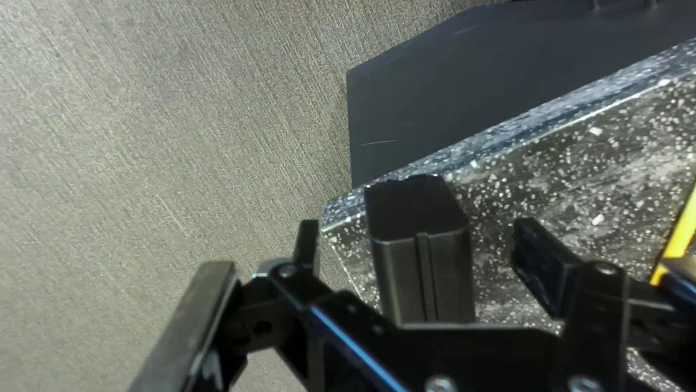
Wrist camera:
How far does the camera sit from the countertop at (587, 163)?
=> 19.4 cm
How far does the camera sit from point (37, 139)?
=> 105.7 cm
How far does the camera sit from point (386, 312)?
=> 16.5 cm
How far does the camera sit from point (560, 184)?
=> 19.7 cm
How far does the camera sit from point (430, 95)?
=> 39.2 cm
